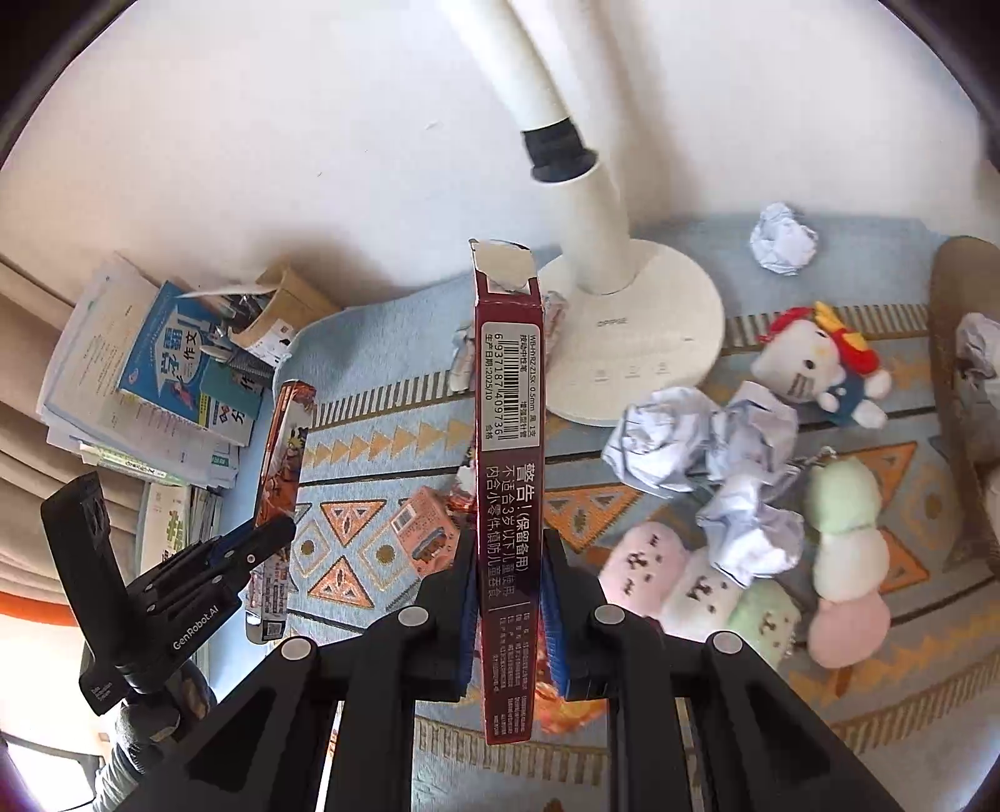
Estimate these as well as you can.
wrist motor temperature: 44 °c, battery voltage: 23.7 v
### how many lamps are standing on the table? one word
one

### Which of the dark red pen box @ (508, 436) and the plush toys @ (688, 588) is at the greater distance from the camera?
the plush toys

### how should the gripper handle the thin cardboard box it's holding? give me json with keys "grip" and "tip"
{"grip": "light but steady", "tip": "avoid squeezing hard so the thin cardboard doesn't crush"}

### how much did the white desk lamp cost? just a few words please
can't tell from the photo

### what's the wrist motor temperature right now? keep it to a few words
44 °c

